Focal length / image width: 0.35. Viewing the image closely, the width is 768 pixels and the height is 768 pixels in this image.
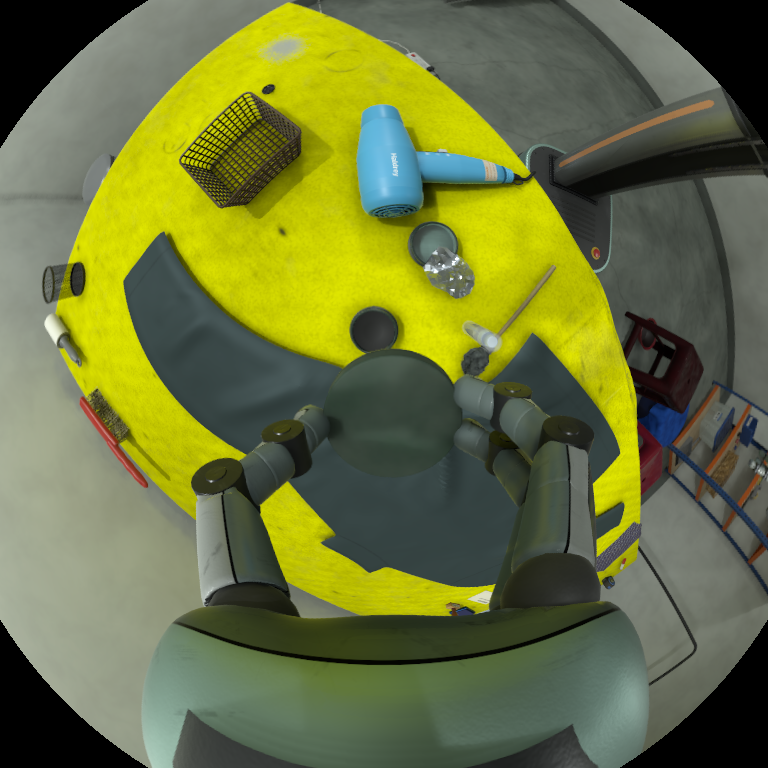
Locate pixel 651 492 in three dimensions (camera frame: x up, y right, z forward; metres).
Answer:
(-0.998, 2.461, 1.478)

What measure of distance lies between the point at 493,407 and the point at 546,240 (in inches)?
14.12

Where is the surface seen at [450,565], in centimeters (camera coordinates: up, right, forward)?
(-44.7, 16.4, 55.2)

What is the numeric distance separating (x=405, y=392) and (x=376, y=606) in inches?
36.48

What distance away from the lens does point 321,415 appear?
0.12 metres

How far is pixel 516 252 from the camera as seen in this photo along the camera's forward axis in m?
0.32

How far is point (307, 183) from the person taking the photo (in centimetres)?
28.6

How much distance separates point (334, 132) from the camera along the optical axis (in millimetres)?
256

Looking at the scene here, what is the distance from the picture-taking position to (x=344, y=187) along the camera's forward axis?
291mm

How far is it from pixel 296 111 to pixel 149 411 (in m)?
0.61

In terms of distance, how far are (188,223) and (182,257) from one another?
2.21 inches

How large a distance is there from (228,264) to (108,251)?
33.6 centimetres

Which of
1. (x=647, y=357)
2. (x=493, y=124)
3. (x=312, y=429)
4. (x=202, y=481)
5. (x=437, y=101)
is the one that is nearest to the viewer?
(x=202, y=481)

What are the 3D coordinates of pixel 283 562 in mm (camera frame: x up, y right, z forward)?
(-479, -270, 585)

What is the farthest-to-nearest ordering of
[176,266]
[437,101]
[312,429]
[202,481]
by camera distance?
[176,266], [437,101], [312,429], [202,481]

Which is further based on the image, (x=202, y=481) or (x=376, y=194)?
(x=376, y=194)

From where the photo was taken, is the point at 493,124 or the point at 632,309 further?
the point at 632,309

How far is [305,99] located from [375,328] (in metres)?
0.38

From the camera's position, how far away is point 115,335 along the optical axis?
1.169 ft

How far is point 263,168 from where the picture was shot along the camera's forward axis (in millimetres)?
234

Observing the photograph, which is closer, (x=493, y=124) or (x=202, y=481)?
(x=202, y=481)

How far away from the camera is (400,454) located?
0.13 metres

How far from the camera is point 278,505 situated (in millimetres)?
495
